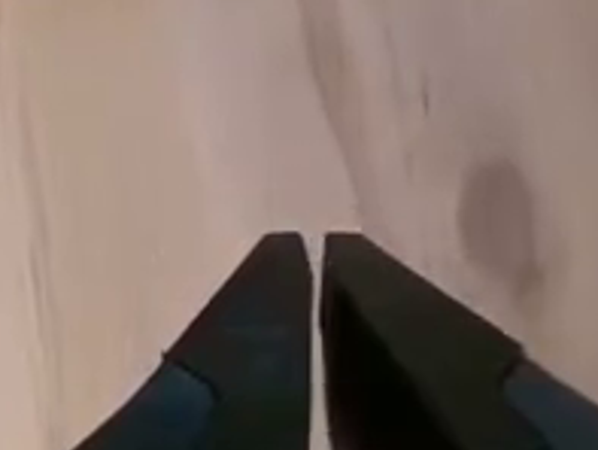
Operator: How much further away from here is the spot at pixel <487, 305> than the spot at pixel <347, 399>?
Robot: 13.4 centimetres
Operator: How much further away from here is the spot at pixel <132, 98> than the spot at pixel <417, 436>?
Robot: 18.4 centimetres
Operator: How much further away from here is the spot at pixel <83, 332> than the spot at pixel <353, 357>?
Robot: 15.8 centimetres
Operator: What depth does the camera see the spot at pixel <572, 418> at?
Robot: 6.9 centimetres
